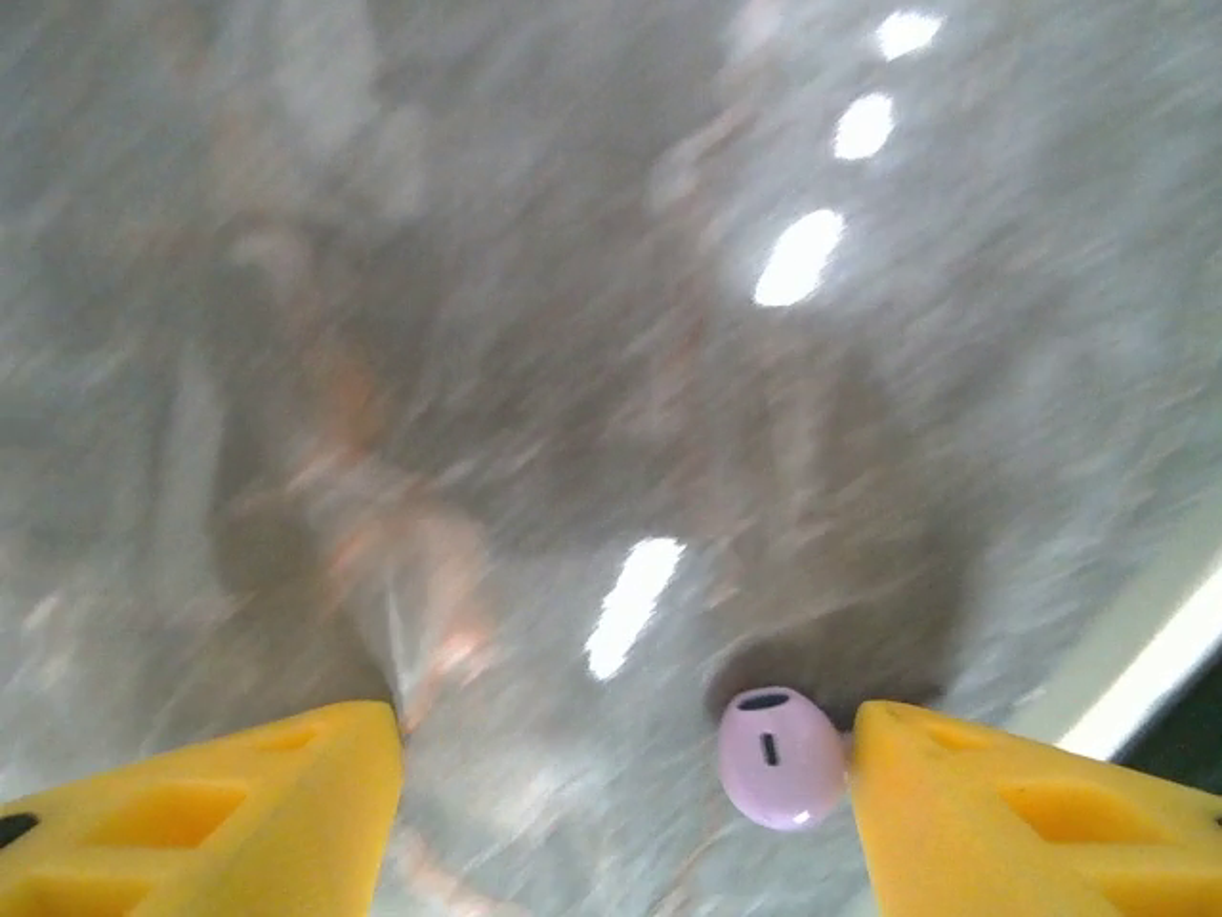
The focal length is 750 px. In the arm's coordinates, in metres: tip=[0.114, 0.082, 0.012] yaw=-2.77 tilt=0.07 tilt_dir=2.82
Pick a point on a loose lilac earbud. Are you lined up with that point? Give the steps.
Loose lilac earbud: pixel (778, 759)
Spot straight below the gripper: (620, 718)
Error right in the image ≈ 0.019 m
Error up in the image ≈ -0.001 m
Image right, in the arm's axes = (cos(yaw), sin(yaw)) = (cos(-2.77), sin(-2.77)) = (-0.932, -0.363)
Image up, in the arm's axes = (-sin(yaw), cos(yaw)) = (0.363, -0.932)
Move = error right · image right + error up · image up = 0.019 · (-0.932, -0.363) + (-0.001) · (0.363, -0.932) = (-0.018, -0.006) m
New position = tip + move = (0.114, 0.082) + (-0.018, -0.006) = (0.096, 0.076) m
Length of the move = √((-0.018)² + (-0.006)²) = 0.019 m
Lined up (within 0.02 m)? 0.019 < 0.02, so yes
